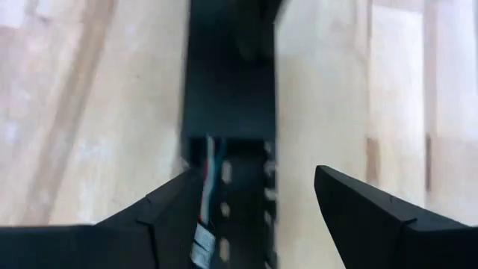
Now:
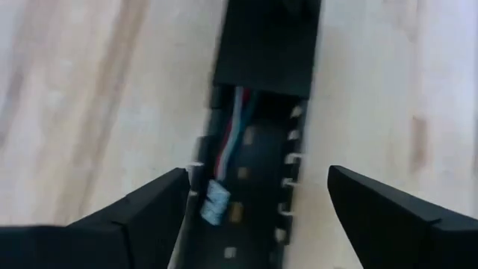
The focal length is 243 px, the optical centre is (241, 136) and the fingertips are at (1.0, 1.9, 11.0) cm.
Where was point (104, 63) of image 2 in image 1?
[63, 95]
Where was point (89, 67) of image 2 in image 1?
[48, 99]
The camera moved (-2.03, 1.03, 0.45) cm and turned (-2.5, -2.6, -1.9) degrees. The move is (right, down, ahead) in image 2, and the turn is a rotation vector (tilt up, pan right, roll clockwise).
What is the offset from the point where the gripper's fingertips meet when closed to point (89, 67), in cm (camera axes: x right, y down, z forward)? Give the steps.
Match in image 1: (48, 99)
Lens distortion: small
With the camera's turn undone = (48, 99) rotated by (2.5, 2.6, 1.9) degrees = (65, 83)
Disparity in x = 65 - 89 = -24 px
Pixels from centre = 65 - 241 = -176 px
Depth = (focal length * move right - pixels from centre * move ahead) / disparity = (243 * (-2.03) - (-176) * 0.45) / (-24) = (-493.29 - (-79.2)) / (-24) = -414.09 / (-24) = 17.3 cm
Right of the camera = (x - centre x) * depth / focal length = (89 - 241) * 17.3 / 243 = -10.8 cm
Down from the camera = (y - centre y) * depth / focal length = (67 - 136) * 17.3 / 243 = -4.9 cm
From the fingertips = (right, down, depth) - fingertips = (-10.8, -4.9, 17.3) - (1.0, 1.9, 11.0) = (-11.8, -6.8, 6.3) cm
Between the fingers? no
